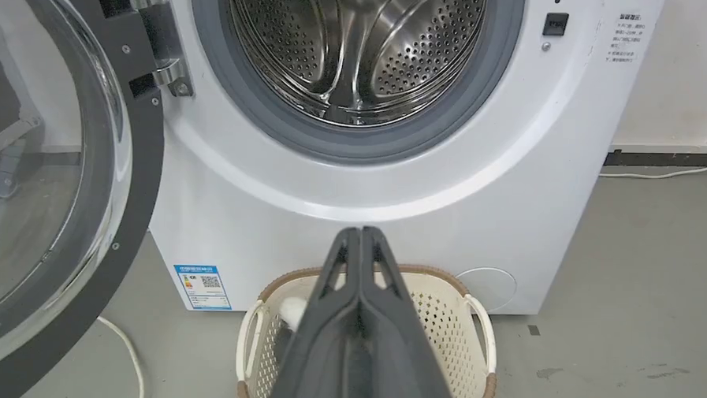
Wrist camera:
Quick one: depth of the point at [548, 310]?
Around 66.6 cm.
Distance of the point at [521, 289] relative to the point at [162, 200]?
Around 54.4 cm.
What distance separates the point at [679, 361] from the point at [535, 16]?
Around 59.4 cm.
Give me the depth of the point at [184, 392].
Around 57.3 cm.
